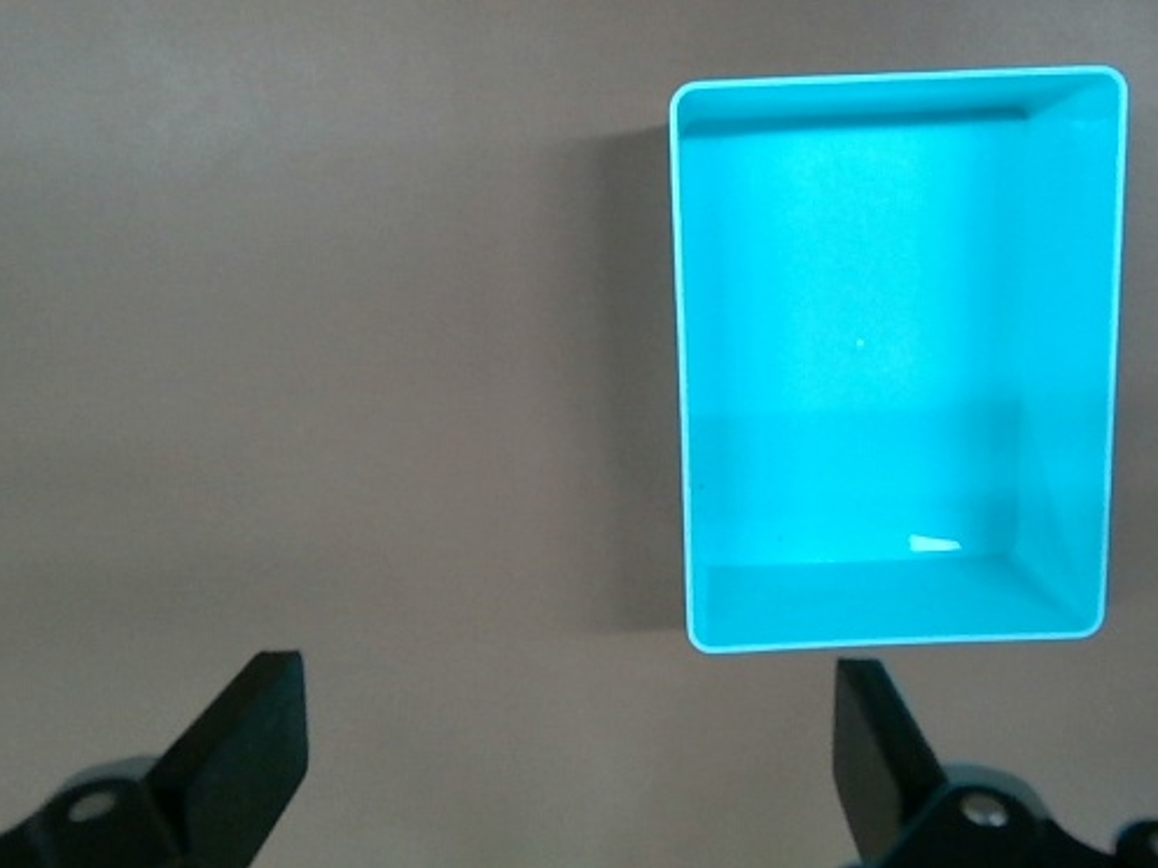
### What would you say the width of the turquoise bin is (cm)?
25.2

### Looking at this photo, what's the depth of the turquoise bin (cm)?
57.4

